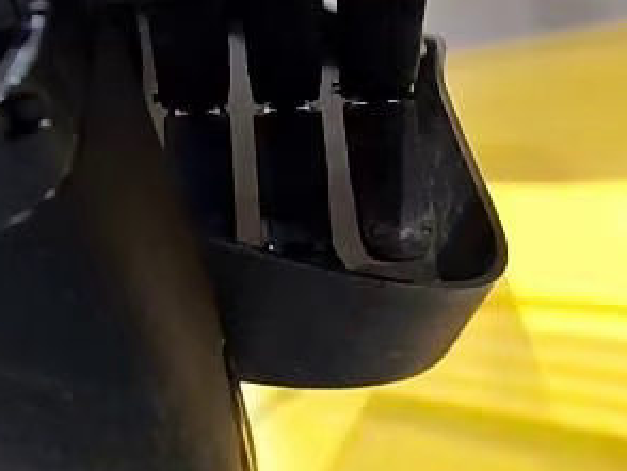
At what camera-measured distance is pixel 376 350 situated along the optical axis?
10.2 centimetres

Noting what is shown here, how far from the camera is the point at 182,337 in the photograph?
2.83 inches

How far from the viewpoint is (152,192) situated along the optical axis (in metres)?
0.07

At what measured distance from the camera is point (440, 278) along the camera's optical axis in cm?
11.0

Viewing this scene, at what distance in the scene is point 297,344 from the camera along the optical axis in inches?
3.76

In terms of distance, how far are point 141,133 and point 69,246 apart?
0.047 feet

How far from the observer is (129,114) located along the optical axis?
0.202 feet

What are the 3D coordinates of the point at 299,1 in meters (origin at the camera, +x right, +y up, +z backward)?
(-0.002, 0.038, -0.103)

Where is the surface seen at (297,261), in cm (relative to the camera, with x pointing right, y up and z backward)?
(-0.2, -0.3, -9.0)

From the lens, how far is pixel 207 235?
0.09 m

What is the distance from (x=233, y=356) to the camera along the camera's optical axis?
0.300 feet

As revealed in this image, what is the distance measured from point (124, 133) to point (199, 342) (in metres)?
0.03

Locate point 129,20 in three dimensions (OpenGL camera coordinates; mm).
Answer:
(-21, 25, -71)

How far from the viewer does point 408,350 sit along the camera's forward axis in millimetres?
106
